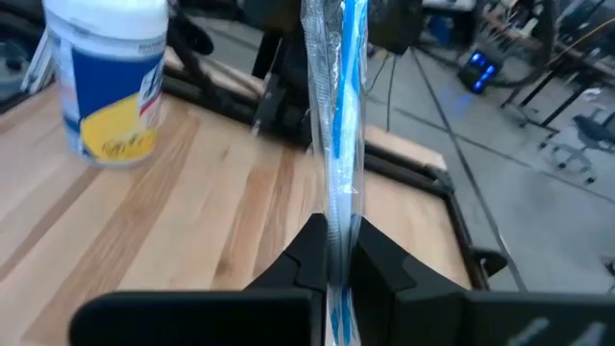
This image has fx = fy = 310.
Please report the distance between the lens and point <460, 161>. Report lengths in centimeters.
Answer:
about 282.3 centimeters
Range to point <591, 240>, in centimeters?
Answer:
about 273.4 centimeters
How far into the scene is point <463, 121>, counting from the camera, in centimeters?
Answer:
about 356.1 centimeters
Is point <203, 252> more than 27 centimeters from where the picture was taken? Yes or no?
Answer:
yes
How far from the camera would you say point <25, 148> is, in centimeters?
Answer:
about 38.1 centimeters
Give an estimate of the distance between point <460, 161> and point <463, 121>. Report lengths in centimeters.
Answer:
about 97.3 centimeters
